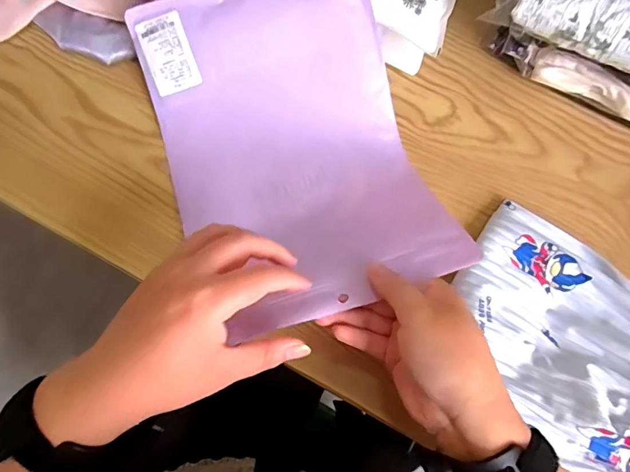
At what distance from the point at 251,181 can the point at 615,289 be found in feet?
0.969

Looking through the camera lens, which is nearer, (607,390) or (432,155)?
(607,390)

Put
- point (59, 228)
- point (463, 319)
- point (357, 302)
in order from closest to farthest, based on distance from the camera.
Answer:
point (463, 319), point (357, 302), point (59, 228)

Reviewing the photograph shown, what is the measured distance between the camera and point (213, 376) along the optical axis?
246 millimetres

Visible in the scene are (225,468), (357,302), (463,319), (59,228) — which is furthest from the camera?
(225,468)

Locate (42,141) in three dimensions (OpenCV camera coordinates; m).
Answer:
(-0.246, -0.085, 0.399)

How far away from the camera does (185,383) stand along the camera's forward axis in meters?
0.240

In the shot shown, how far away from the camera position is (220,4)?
0.380m

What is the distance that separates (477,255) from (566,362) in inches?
4.24

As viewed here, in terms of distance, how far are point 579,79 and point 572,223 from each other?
127 millimetres

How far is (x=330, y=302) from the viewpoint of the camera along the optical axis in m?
0.305

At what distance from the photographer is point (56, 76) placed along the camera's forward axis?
416mm

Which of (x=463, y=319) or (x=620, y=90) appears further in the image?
(x=620, y=90)

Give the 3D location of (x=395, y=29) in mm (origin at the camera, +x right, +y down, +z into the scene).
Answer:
(68, -175, 393)

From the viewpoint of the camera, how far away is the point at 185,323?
0.756 ft

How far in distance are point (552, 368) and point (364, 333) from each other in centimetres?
13.9

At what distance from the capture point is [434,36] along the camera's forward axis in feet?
1.317

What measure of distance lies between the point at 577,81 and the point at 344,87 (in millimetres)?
206

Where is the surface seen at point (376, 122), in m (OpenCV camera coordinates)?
(0.054, -0.099, 0.403)

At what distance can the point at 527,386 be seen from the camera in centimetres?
31.7

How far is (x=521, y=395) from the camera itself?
314mm

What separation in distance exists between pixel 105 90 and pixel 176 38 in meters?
0.086
